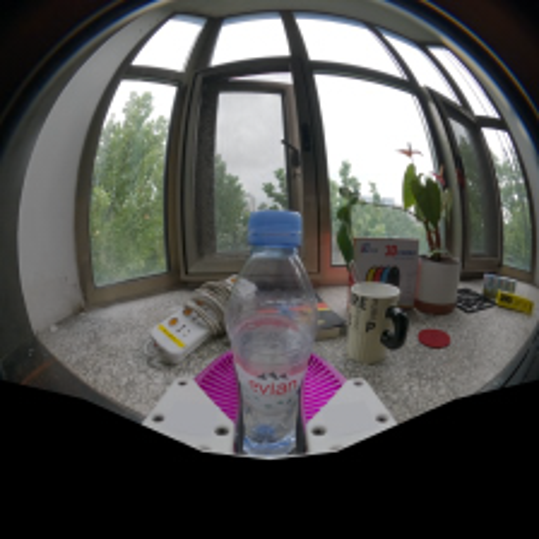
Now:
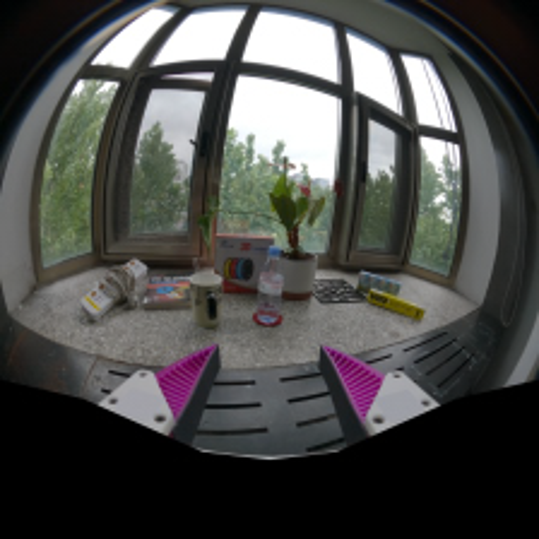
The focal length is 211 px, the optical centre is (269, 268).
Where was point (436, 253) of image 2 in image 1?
[523, 250]
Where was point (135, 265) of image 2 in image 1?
[240, 283]
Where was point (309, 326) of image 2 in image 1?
[474, 338]
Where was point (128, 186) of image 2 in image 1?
[213, 193]
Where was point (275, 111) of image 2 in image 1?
[364, 108]
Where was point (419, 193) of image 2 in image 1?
[499, 187]
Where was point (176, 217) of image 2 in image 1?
hidden
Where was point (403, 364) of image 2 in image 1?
out of view
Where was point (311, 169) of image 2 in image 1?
hidden
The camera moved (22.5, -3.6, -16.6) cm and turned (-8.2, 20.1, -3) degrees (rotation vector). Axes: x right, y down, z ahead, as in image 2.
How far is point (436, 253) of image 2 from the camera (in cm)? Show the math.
In image 1: (523, 250)
Lens distortion: too large to triangulate
Depth by eye: about 116.2 cm
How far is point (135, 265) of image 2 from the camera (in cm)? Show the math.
In image 1: (240, 283)
Lens distortion: too large to triangulate
Depth by eye: about 66.3 cm
